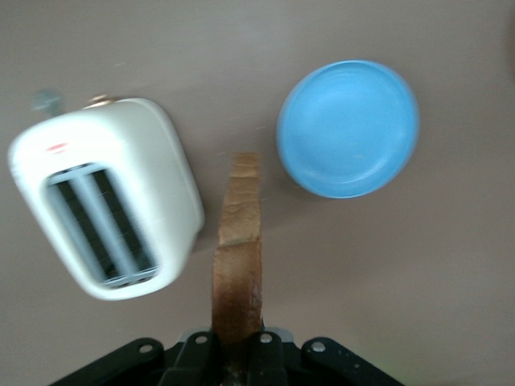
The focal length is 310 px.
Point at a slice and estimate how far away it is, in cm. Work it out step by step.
Pixel: (239, 257)
Edges: (212, 269), (261, 269)
Size in the image = 261 - 212 = 49 px
Actual size ≈ 2.1 cm
Distance from the camera = focal length * actual size / size in the image = 310 * 2.1 / 49 = 13.3 cm
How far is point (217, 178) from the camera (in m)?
0.494
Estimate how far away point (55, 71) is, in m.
0.432
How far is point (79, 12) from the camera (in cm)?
40.9
